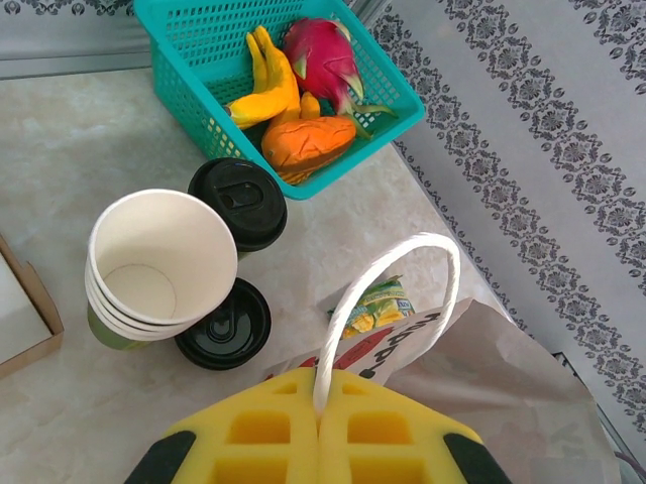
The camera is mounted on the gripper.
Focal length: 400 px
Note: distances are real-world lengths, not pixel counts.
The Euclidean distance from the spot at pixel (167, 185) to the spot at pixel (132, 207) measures 199 millimeters.
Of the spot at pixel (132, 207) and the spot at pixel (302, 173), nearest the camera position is the spot at pixel (132, 207).
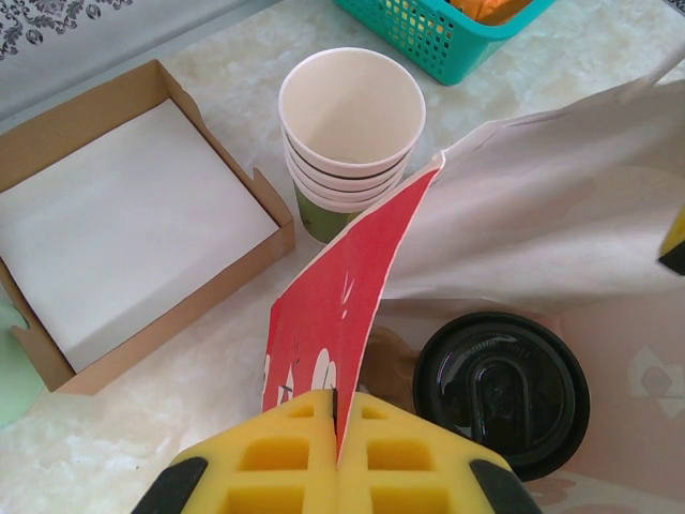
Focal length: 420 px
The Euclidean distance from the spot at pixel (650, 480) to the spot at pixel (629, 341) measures 75 millimeters.
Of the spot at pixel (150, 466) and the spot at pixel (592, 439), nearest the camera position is the spot at pixel (592, 439).
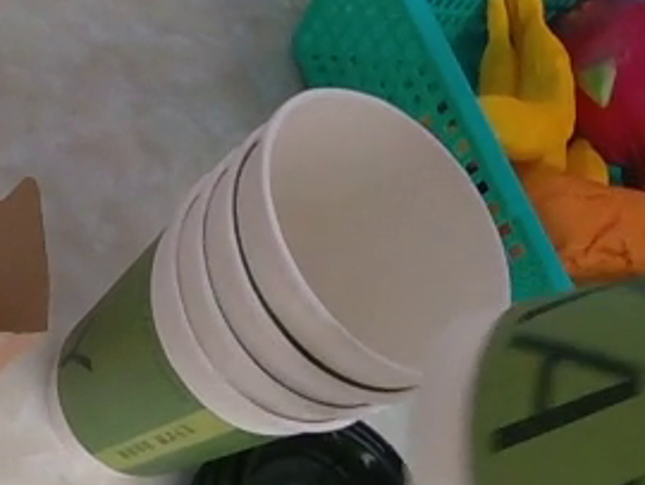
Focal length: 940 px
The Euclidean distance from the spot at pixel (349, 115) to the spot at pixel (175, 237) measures 63 millimeters.
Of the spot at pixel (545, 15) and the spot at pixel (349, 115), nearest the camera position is the spot at pixel (349, 115).
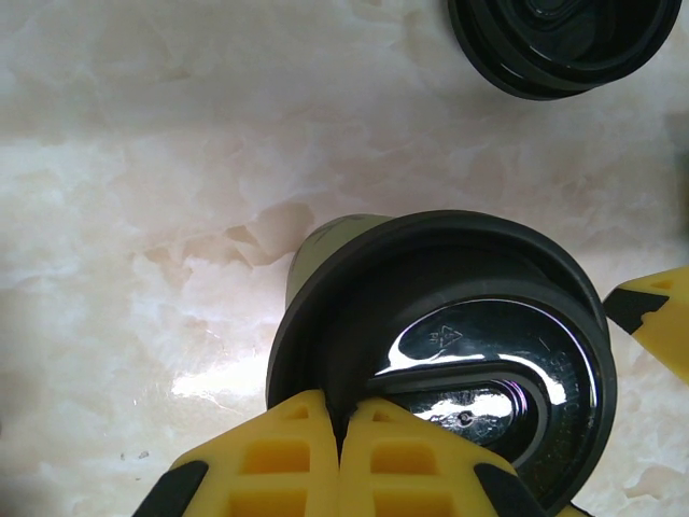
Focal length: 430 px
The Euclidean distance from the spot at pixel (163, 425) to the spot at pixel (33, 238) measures 104 millimeters.
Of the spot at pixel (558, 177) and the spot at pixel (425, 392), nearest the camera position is the spot at pixel (425, 392).
